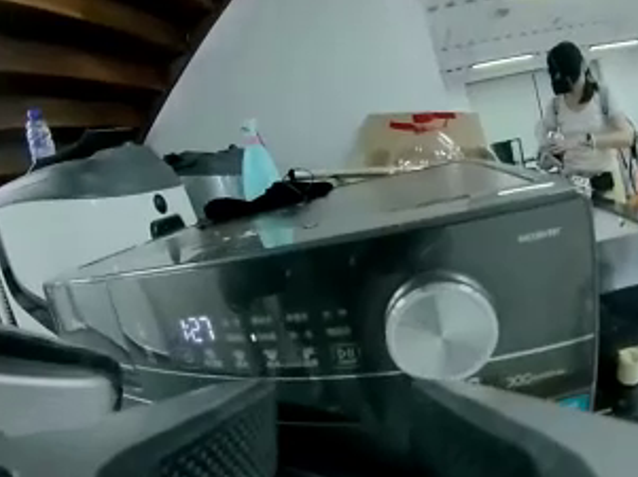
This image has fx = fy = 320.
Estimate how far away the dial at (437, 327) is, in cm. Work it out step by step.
Real size ≈ 6.5 cm
Endpoints: (384, 327), (499, 327)
Size in the image = 499 - 384 = 115 px
Distance from the camera = focal length · real size / size in the image = 320 · 6.5 / 115 = 18.1 cm
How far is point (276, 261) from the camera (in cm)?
20.4
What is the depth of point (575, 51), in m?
1.164
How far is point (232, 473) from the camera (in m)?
0.083
